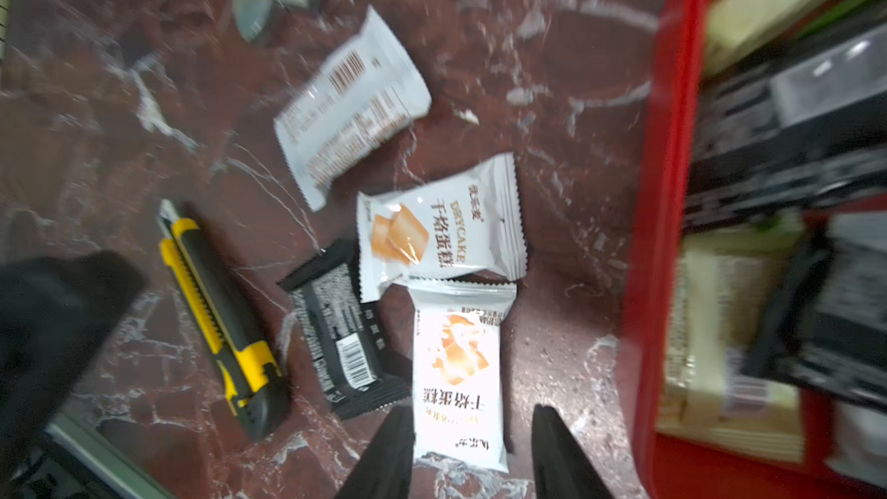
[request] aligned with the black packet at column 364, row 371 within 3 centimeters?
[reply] Nope.
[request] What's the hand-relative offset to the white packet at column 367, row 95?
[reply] Left: 5.4 centimeters, up: 6.9 centimeters and forward: 11.8 centimeters.
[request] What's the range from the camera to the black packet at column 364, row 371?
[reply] 17.5 centimeters.
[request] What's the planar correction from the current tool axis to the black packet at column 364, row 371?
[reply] Left: 5.6 centimeters and down: 5.1 centimeters.
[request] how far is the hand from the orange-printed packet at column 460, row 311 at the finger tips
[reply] 6.6 centimeters.
